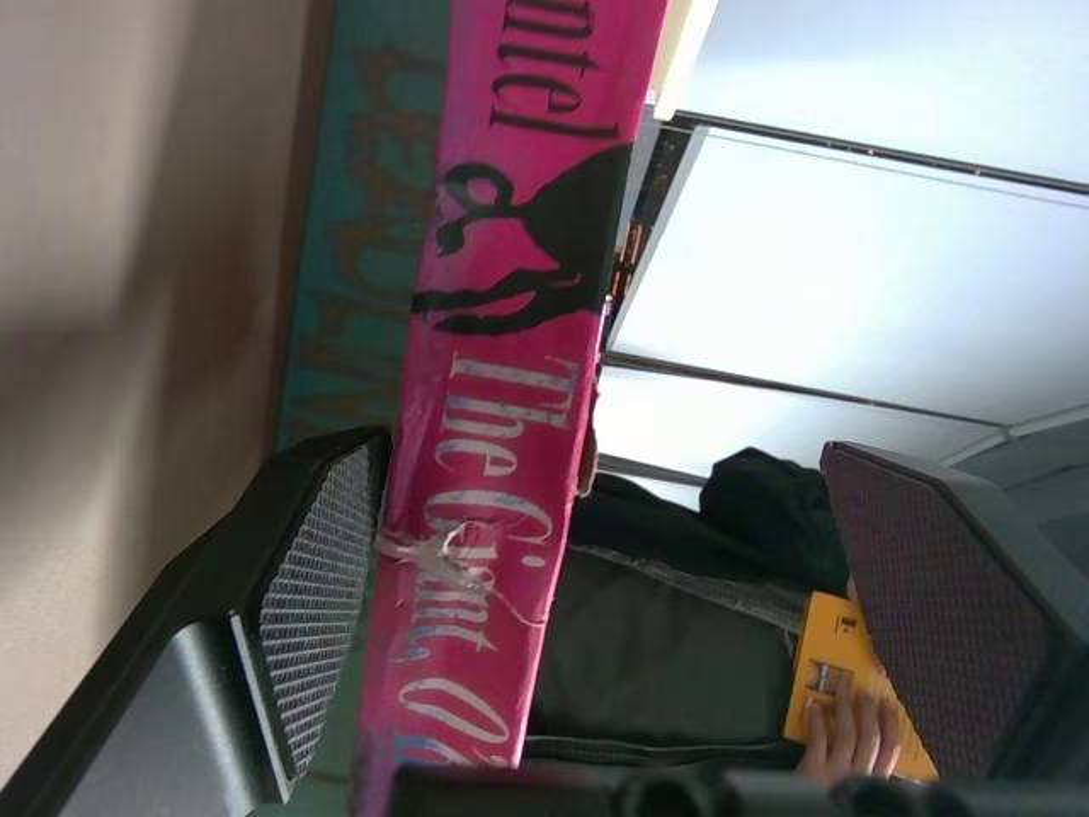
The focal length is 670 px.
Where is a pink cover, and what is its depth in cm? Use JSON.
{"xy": [547, 80], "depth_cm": 8.5}
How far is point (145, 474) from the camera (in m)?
0.10
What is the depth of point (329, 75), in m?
0.13
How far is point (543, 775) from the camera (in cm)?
5.1
